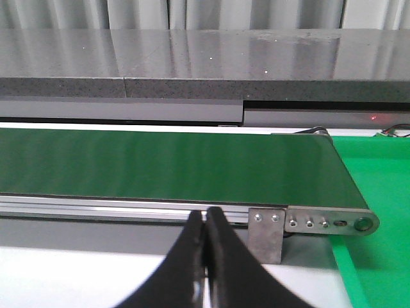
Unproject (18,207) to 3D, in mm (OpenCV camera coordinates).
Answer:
(-183, 60, 317)

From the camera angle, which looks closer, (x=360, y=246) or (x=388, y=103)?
(x=360, y=246)

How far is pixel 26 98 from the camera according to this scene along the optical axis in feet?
2.061

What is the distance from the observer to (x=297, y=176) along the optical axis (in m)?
0.333

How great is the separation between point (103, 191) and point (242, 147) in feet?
0.568

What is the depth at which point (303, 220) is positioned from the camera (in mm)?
288

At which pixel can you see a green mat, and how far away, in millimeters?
(377, 187), 426 millimeters

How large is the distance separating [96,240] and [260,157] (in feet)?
0.687

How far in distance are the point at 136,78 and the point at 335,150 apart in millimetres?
370

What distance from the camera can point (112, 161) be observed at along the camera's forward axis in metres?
0.364

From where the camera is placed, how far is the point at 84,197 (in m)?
0.308

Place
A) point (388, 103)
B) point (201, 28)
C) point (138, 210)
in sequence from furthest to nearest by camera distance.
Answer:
point (201, 28), point (388, 103), point (138, 210)

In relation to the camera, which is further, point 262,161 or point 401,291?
point 262,161

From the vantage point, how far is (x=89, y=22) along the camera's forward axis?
1.197 m

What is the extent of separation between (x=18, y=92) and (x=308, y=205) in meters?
0.583

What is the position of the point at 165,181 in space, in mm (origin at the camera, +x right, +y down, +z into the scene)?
(-39, 36, 329)

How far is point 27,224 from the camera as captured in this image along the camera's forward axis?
37.9 cm

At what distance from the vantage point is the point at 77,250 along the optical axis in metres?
0.342
